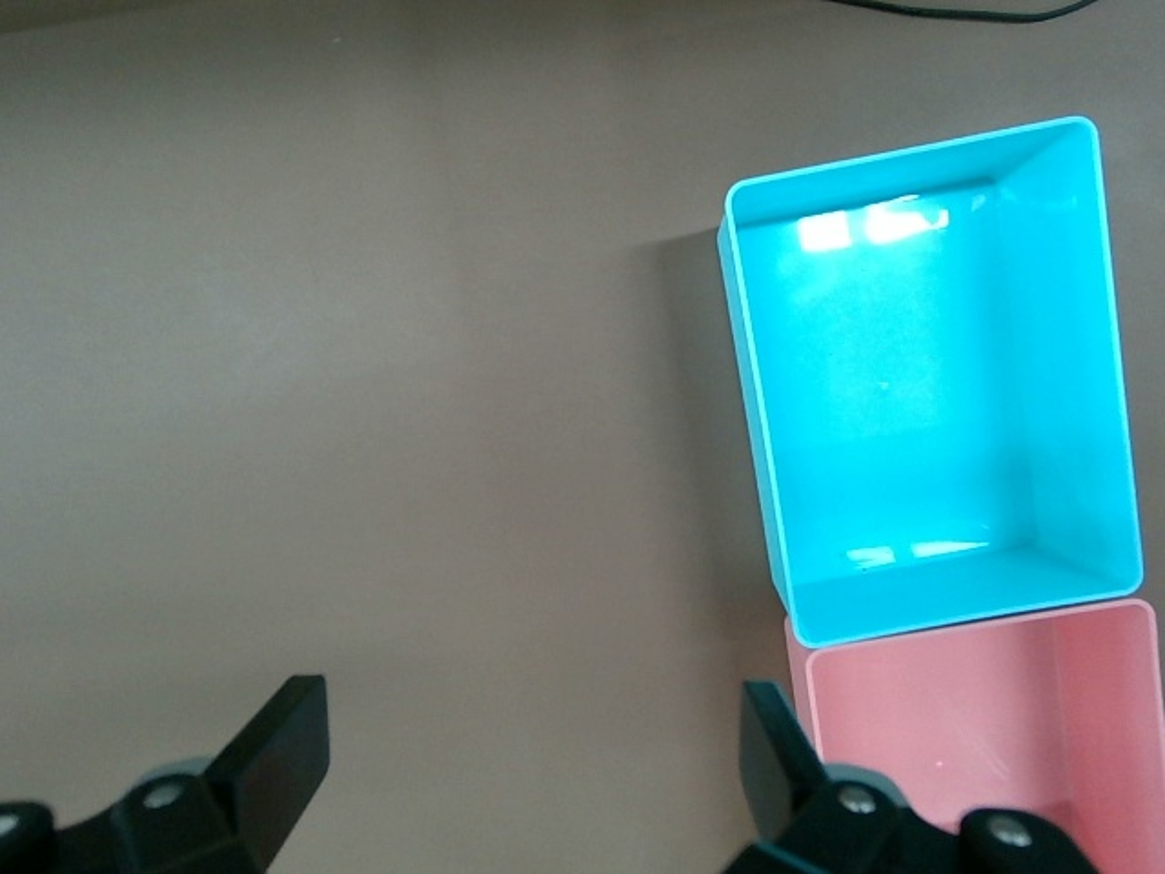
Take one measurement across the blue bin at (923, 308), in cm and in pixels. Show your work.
Actual size ≈ 33.1 cm
Edges: (902, 152), (977, 618)
Size in pixels = √((977 − 902)² + (618 − 152)²) = 472 px
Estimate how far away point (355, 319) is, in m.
0.580
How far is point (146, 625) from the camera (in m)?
0.610
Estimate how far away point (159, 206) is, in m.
0.575
